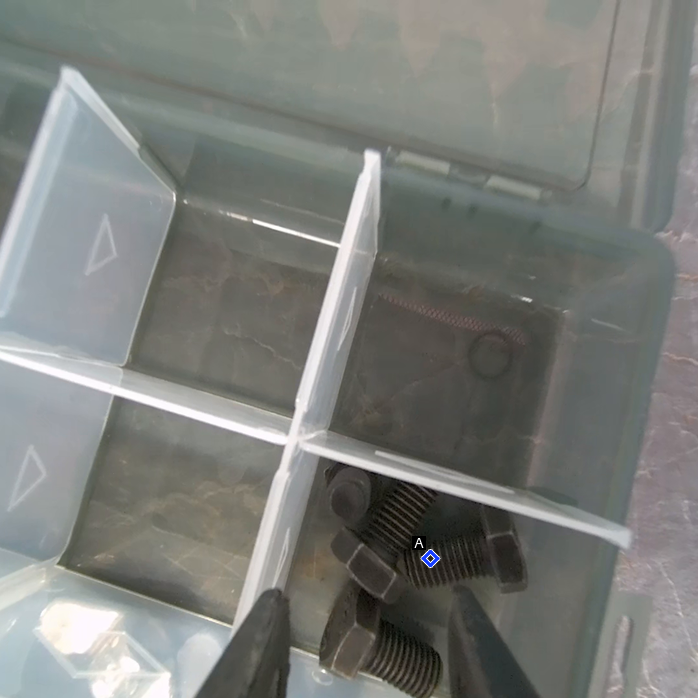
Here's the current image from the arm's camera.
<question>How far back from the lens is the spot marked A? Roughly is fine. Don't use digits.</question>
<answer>Thirteen centimetres.</answer>
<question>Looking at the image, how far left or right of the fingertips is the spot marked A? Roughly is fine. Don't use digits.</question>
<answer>Right by two centimetres.</answer>
